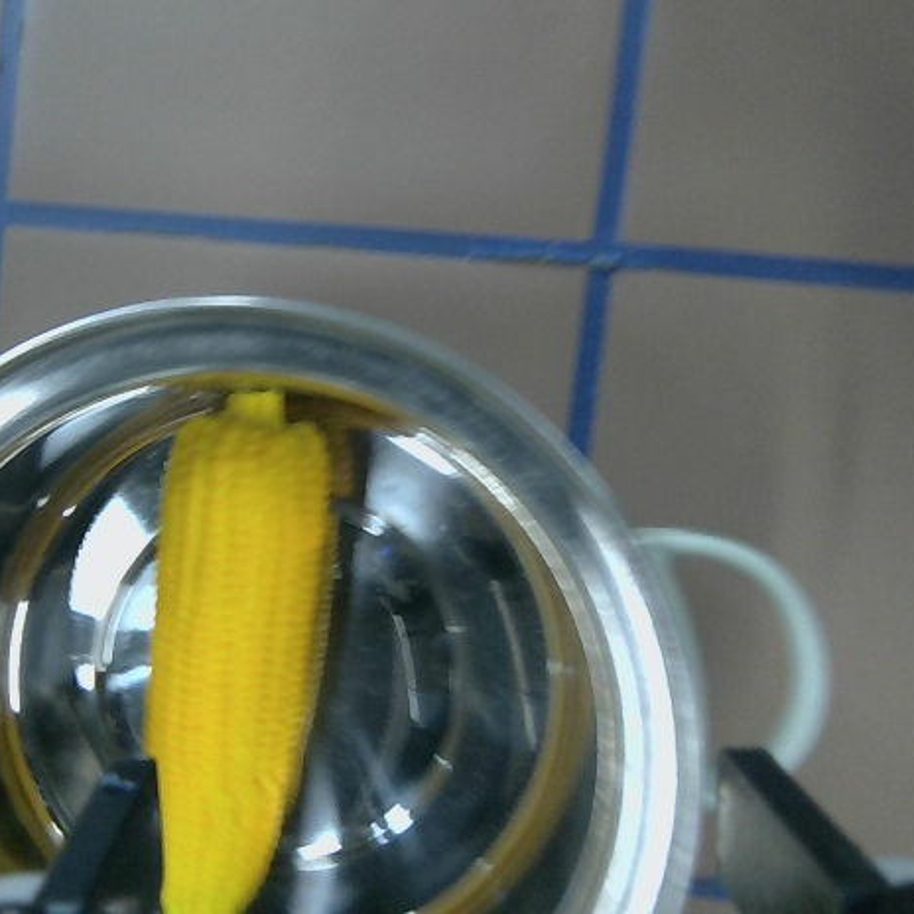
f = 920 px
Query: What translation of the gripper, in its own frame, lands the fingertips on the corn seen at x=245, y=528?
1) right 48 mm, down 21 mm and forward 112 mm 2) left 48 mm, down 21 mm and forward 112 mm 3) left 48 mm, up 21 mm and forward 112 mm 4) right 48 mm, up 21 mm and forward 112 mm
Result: 3
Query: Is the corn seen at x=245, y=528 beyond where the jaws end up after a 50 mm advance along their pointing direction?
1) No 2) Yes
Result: 2
